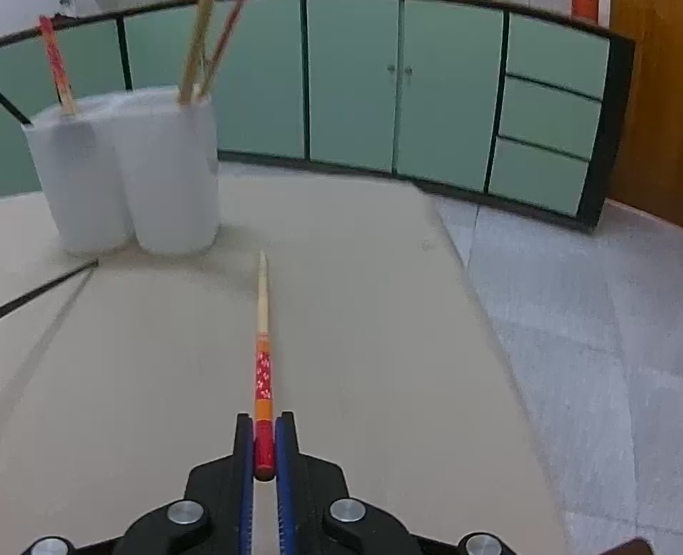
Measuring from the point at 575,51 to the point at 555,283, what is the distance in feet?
2.601

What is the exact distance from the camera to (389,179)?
1731mm

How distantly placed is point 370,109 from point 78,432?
1599 millimetres

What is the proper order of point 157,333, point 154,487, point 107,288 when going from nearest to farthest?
point 154,487
point 157,333
point 107,288

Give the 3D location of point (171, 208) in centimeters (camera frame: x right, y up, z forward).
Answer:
(-12.4, 5.3, 30.7)

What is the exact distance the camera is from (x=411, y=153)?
5.373ft

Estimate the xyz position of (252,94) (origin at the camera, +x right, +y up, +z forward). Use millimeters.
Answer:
(-347, 773, 1711)

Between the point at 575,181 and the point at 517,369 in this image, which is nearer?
the point at 517,369

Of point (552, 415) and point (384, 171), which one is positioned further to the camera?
point (384, 171)

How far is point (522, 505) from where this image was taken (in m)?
0.173

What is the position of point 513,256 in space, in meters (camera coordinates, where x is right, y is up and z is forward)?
(0.564, 0.076, 1.359)

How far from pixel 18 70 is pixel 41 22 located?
1.439 m

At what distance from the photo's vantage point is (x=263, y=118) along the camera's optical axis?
5.769 feet

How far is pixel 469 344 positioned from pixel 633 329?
117.3cm

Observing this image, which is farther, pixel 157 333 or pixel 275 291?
pixel 275 291

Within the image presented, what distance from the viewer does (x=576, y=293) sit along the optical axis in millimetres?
1219

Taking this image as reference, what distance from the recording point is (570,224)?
5.074 ft

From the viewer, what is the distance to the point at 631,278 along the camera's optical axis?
133.3cm

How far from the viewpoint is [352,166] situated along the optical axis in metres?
1.756

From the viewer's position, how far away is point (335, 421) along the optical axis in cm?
20.9

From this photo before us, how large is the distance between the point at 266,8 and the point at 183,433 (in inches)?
67.38

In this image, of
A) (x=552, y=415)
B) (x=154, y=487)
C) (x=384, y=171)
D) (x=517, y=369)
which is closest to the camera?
(x=154, y=487)

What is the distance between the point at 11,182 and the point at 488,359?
68.96 inches
